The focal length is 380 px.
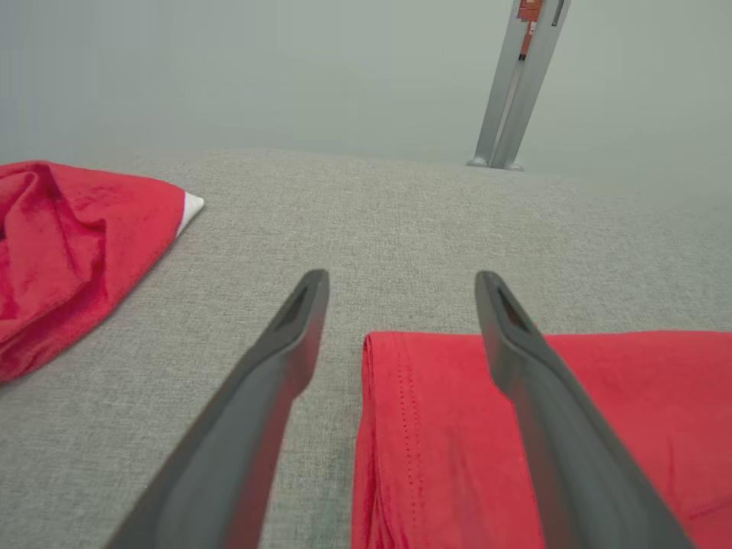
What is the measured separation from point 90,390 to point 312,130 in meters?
0.568

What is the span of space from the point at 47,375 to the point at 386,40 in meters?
0.575

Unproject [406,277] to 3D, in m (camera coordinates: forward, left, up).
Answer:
(0.240, -0.027, -0.001)

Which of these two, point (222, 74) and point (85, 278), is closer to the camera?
point (85, 278)

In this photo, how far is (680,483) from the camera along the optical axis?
0.146 metres

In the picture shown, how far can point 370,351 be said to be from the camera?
17.8 cm

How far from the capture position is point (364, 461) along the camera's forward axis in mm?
155

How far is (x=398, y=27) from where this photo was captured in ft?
1.761

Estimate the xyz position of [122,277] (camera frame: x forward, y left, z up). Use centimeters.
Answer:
(22.0, 13.9, -0.1)

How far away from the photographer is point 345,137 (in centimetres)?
66.0

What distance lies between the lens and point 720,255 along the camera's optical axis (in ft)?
0.914

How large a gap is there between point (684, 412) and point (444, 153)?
576mm

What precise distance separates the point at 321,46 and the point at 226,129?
0.740 ft

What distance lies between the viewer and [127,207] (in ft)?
0.822

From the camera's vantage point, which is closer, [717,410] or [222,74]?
[717,410]

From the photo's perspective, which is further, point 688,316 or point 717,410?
point 688,316

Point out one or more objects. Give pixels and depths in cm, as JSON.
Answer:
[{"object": "hem", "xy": [392, 427], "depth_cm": 15.5}]

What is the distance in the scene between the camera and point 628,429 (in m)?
0.165
